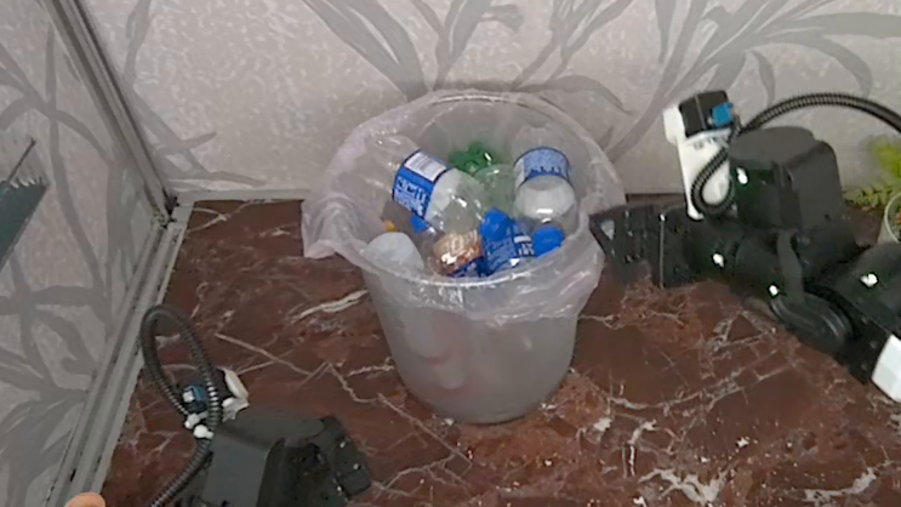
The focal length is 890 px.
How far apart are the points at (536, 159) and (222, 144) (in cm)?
55.6
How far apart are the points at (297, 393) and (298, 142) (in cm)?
36.1
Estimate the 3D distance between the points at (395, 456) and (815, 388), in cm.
48.8
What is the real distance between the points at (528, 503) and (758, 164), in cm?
51.1
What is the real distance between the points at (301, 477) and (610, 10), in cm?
69.3
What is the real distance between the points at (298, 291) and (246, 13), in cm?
34.0
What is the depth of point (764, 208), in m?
0.590
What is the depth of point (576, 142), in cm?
89.5
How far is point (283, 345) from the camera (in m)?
1.078
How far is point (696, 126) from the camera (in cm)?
66.6
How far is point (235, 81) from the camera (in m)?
1.126
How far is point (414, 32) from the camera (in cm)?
107.6
